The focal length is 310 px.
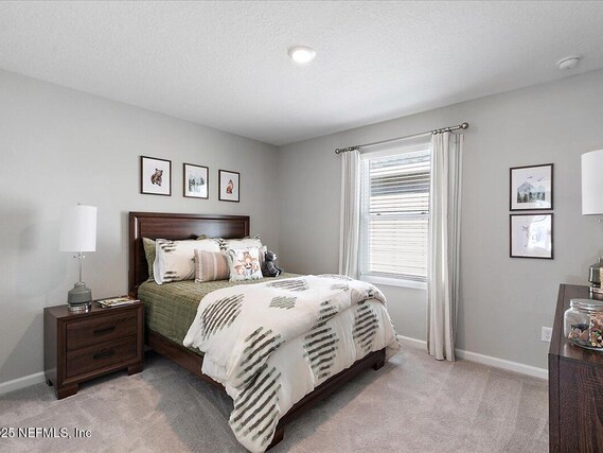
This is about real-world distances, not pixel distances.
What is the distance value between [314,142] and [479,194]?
2.20 metres

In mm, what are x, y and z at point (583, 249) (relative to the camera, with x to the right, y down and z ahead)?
(2184, 180, 2323)

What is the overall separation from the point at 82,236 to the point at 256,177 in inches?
92.4

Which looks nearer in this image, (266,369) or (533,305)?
(266,369)

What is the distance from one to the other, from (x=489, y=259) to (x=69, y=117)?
13.0ft

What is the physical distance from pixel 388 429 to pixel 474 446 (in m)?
0.48

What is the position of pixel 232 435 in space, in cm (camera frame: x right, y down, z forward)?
(-41, 126, 190)

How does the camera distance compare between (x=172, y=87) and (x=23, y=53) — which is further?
(x=172, y=87)

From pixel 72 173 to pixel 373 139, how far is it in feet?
9.86

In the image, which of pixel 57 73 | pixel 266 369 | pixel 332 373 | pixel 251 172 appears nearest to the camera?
pixel 266 369

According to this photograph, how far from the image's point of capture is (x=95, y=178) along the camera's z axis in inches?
116

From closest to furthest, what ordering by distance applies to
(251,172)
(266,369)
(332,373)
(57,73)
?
1. (266,369)
2. (332,373)
3. (57,73)
4. (251,172)

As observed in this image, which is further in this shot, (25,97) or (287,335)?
(25,97)

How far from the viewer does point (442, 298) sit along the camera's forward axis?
2.95 metres

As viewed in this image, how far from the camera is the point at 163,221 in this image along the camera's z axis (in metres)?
3.38

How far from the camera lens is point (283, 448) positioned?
1.77 meters

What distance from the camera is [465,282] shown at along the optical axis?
2.92m

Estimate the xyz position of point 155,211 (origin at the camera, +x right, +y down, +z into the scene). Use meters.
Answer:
(-1.54, -0.16, 3.37)

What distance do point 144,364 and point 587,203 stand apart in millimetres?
3601

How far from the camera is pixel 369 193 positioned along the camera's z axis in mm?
3721

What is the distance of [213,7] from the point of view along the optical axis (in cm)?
175

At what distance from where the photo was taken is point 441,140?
9.86 ft

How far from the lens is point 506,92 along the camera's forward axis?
269 cm
